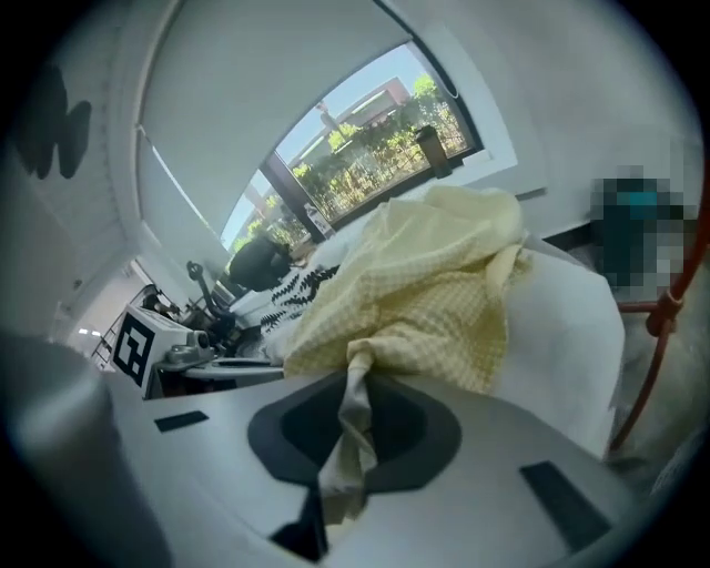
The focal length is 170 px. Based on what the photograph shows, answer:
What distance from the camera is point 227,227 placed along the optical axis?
3.616 ft

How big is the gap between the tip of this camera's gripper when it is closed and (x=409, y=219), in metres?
0.181

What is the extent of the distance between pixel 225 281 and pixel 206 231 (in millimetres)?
774

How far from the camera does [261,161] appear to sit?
0.646 metres

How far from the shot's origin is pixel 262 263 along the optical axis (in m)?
0.892

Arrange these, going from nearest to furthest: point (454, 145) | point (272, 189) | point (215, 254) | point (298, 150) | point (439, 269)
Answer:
point (439, 269), point (454, 145), point (298, 150), point (272, 189), point (215, 254)

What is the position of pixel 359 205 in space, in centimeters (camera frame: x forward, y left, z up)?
(80.2, -0.5, 40.0)

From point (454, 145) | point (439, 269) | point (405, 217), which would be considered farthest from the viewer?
point (454, 145)

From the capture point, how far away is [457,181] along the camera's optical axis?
0.439 m

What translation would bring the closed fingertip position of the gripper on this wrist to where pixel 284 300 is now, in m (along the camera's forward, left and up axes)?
(0.423, 0.241, 0.001)

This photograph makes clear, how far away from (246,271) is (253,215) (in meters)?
0.462

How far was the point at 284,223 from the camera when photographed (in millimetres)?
1053

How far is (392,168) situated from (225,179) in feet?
3.122

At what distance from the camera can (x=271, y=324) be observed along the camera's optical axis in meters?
0.541

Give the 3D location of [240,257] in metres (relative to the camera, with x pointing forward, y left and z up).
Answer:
(0.873, 0.710, 0.159)

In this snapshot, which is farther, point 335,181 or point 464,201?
point 335,181

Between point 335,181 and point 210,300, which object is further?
point 210,300

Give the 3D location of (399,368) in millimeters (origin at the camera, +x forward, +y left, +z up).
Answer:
(94, -25, -52)

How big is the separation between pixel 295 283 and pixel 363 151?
662mm

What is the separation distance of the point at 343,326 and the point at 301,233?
110.7 centimetres

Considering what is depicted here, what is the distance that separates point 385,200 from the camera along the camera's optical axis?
0.745m

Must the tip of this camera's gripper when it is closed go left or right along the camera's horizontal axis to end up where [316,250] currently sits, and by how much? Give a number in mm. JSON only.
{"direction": "left", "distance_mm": 220}

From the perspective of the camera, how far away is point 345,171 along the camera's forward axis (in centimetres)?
73.6

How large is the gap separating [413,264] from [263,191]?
45.27 inches

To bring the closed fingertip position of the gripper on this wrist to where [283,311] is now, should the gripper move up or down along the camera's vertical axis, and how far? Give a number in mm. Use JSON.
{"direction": "down", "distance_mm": 35}

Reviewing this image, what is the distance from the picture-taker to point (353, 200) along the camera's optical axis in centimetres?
83.1

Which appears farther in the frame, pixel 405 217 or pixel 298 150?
pixel 298 150
